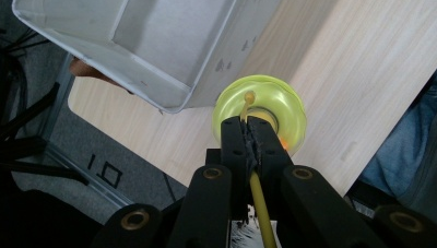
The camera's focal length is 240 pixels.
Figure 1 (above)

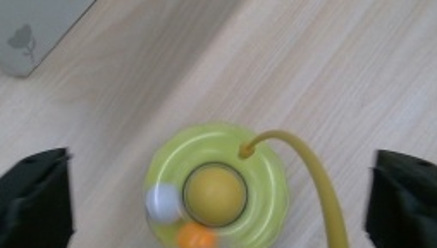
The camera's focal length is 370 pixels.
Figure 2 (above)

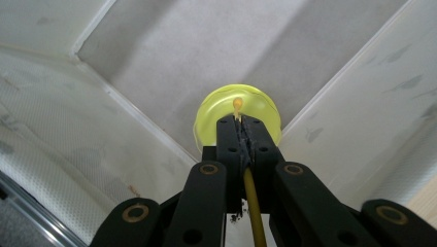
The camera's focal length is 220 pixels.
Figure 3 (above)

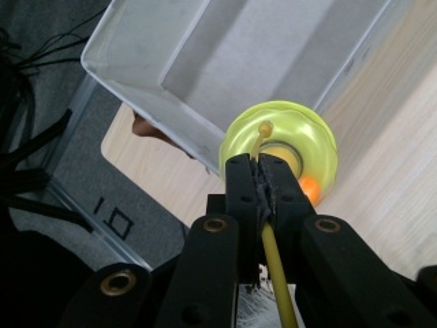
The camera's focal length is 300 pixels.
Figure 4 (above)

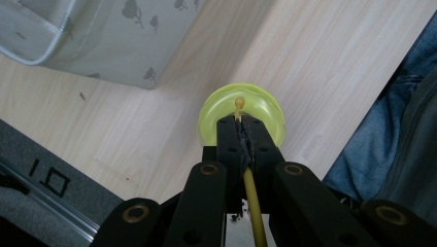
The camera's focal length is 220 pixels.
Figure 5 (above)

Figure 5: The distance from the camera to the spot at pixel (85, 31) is 16.3 centimeters.
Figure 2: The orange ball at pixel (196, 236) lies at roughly 21.2 centimeters from the camera.
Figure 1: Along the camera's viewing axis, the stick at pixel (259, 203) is 7.7 centimeters out.
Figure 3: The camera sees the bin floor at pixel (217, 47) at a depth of 27.4 centimeters.
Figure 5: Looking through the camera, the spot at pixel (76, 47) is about 16.6 centimeters away.
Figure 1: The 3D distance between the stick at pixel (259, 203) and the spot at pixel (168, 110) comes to 21.8 centimeters.
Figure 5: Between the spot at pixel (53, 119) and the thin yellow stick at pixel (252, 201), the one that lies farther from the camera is the spot at pixel (53, 119).
